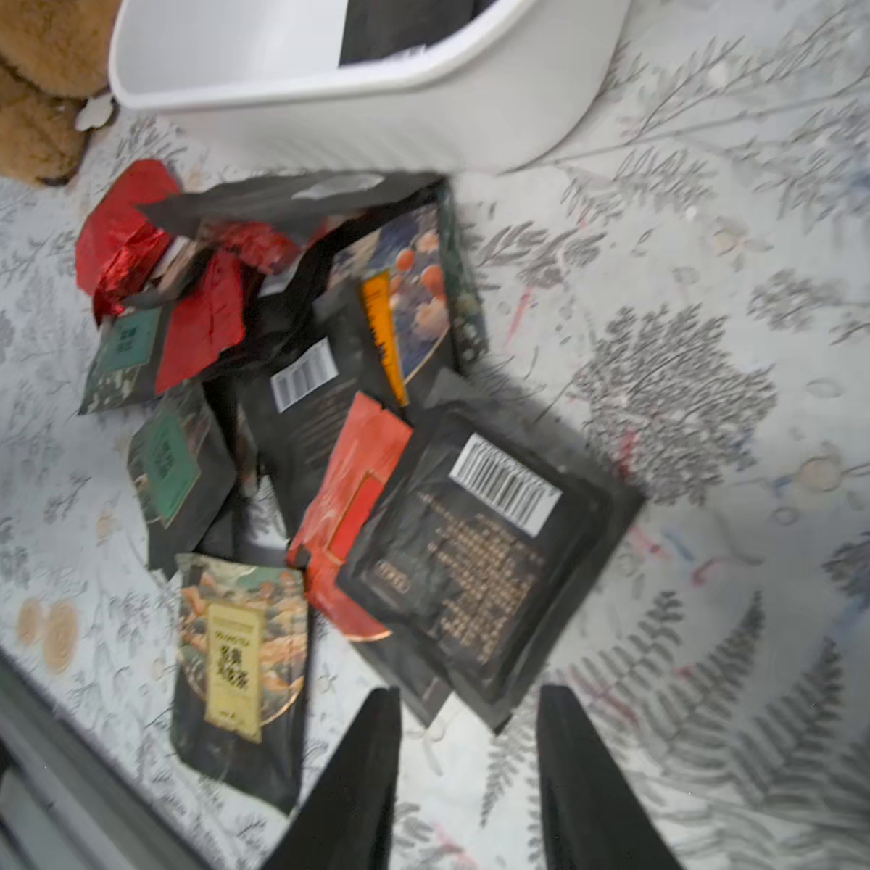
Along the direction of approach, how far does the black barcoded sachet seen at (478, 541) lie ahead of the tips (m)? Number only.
0.069
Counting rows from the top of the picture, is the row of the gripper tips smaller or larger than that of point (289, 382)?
Larger.
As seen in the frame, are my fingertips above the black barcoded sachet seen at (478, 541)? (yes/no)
No.
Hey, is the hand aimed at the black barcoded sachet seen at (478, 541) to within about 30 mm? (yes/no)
Yes.
